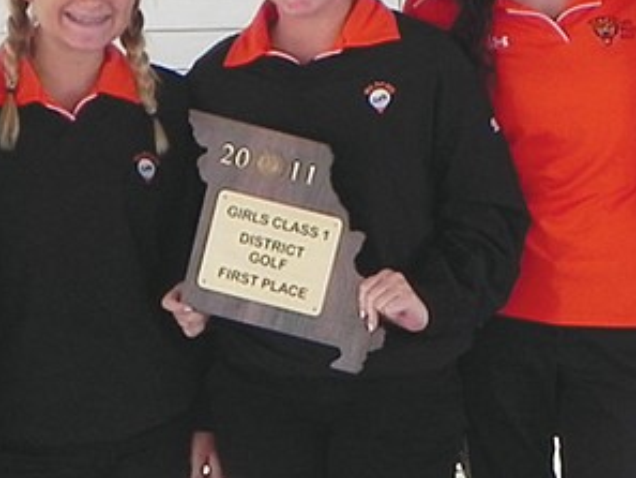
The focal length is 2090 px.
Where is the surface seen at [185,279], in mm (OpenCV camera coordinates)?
(-194, 59, 3053)

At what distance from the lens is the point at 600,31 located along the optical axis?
10.2 feet

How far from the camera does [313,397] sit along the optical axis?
3034mm

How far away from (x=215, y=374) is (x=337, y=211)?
32 cm

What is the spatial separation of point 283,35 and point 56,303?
519 mm

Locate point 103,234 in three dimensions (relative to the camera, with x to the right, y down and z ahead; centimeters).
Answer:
(-31, -1, 300)

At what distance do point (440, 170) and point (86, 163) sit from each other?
511mm

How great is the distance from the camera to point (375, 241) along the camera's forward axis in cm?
304

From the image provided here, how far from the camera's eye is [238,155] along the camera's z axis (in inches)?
119

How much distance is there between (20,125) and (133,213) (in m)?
0.21

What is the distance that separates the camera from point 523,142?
311cm

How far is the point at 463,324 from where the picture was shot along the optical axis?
3.00 metres

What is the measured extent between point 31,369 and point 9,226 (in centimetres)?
21

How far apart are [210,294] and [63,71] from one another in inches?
15.3

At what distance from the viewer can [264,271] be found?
302cm

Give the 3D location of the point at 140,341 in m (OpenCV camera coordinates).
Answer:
(-0.26, 0.15, 3.03)

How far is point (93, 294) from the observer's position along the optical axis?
2998 millimetres

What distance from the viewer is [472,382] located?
125 inches
